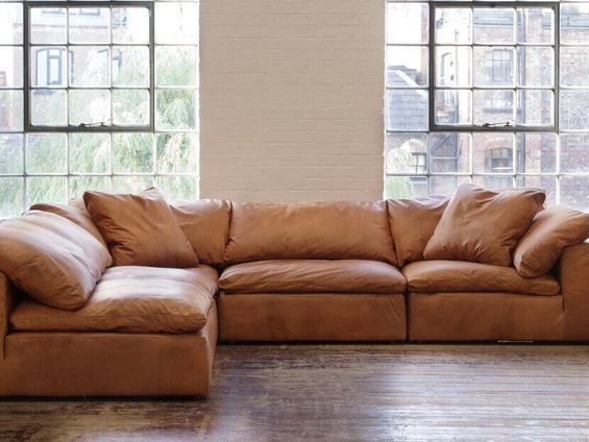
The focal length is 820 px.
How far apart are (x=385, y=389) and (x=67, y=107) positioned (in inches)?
150

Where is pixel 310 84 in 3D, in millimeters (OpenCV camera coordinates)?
(123, -1067, 6434)

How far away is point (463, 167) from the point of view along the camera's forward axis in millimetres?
6683

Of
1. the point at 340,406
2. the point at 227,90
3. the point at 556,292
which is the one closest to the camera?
the point at 340,406

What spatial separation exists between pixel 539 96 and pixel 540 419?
12.3 ft

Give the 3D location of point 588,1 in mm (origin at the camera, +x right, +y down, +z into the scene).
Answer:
(2385, -1780, 6658)

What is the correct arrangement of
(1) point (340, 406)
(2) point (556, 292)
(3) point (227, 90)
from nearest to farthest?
(1) point (340, 406), (2) point (556, 292), (3) point (227, 90)

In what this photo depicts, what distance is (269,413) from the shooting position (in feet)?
12.1

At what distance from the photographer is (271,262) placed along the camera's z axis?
18.3ft

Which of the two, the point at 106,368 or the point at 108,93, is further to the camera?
the point at 108,93

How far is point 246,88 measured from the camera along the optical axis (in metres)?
6.42

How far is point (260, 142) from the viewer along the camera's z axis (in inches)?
253

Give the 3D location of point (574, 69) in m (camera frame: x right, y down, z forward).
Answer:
(2.28, -1.24, 6.69)

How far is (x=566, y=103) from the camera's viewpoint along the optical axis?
6693 millimetres

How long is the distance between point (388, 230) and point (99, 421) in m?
2.94

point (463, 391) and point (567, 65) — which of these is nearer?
point (463, 391)

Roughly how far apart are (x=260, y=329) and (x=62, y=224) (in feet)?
4.68

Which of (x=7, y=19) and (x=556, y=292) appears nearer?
(x=556, y=292)

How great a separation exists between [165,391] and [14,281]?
0.89m

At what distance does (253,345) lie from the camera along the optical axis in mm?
5245

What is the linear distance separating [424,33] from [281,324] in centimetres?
285

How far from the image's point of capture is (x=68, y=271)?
13.0 feet

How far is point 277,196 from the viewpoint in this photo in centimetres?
645
